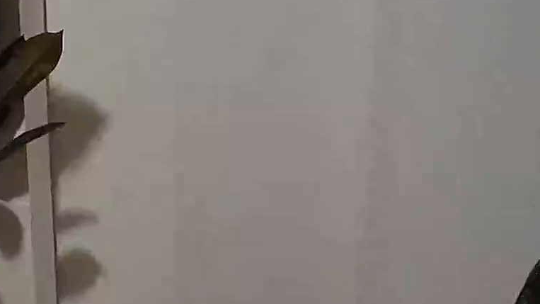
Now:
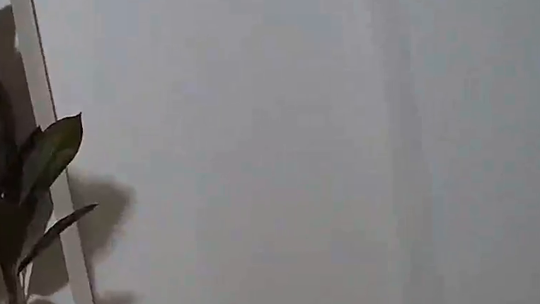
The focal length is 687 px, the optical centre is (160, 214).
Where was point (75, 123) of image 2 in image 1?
[56, 40]
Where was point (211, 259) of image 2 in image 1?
[174, 195]
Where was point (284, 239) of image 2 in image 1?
[248, 189]
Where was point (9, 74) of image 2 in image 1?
out of view
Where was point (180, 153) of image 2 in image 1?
[161, 86]
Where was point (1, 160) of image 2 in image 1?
out of view
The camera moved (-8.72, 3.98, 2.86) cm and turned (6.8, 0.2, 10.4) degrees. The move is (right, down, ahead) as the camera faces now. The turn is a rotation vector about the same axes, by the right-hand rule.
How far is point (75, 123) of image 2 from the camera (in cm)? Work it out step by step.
Match in image 1: (56, 40)
Lens distortion: small
Without the rotation = (56, 40) rotated by (-6.8, -0.2, -10.4) degrees = (34, 145)
Parallax in x = 34 - 75 = -41 px
Pixels from centre = 34 - 160 = -126 px
Depth = (focal length × move right - pixels from centre × move ahead) / parallax = (687 × (-8.72) - (-126) × 2.86) / (-41) = (-5990.64 - (-360.36)) / (-41) = -5630.28 / (-41) = 137.3 cm
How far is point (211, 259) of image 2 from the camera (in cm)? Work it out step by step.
Match in image 1: (174, 195)
Lens distortion: small
Without the rotation = (174, 195) rotated by (-6.8, -0.2, -10.4) degrees = (175, 274)
Parallax in x = 175 - 211 = -36 px
Pixels from centre = 175 - 160 = 15 px
Depth = (focal length × move right - pixels from centre × move ahead) / parallax = (687 × (-8.72) - 15 × 2.86) / (-36) = (-5990.64 - 42.9) / (-36) = -6033.54 / (-36) = 167.6 cm
